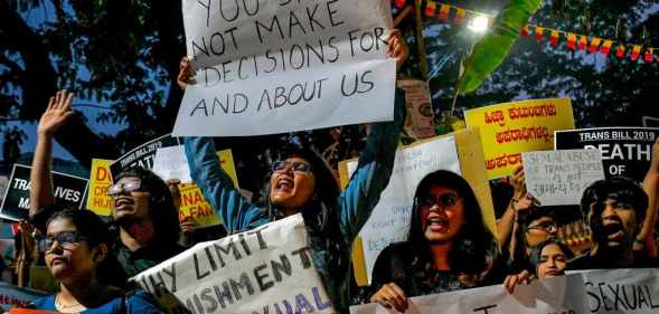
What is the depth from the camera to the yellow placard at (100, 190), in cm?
525.4
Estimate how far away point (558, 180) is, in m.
4.430
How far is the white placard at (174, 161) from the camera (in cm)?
472.3
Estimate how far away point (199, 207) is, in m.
4.883
